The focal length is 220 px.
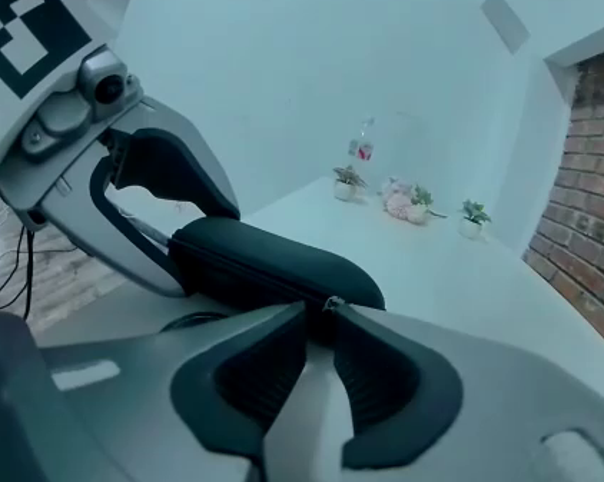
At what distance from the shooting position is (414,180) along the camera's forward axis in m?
0.72

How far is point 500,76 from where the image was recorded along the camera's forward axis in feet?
1.51

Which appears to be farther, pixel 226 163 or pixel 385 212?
pixel 226 163

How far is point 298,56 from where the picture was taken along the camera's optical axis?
2.177 ft

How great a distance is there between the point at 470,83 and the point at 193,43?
127.2cm

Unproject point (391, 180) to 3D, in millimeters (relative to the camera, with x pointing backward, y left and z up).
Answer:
(-512, -230, 150)

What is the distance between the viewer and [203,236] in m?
0.14

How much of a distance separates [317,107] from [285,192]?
0.37 metres

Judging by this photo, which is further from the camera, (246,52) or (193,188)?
(246,52)

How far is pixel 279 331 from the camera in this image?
0.09 meters

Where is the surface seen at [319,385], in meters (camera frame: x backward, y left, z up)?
(-0.127, -0.010, -0.090)

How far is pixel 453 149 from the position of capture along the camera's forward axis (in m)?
0.63

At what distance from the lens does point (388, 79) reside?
0.61 m

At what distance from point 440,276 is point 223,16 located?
1288mm

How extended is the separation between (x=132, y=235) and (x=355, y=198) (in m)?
0.49

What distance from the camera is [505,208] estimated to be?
533mm

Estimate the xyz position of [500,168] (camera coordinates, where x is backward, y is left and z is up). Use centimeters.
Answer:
(-52.0, -65.0, 21.1)

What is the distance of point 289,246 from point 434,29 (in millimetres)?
962

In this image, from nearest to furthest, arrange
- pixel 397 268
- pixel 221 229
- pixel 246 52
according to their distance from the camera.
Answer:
pixel 221 229 < pixel 397 268 < pixel 246 52

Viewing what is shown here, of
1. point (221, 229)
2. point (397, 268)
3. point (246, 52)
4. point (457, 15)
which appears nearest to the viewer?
point (221, 229)

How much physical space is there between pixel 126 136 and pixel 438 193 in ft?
2.87

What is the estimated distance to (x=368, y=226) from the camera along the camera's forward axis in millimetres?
392

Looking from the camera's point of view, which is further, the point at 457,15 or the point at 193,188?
the point at 457,15
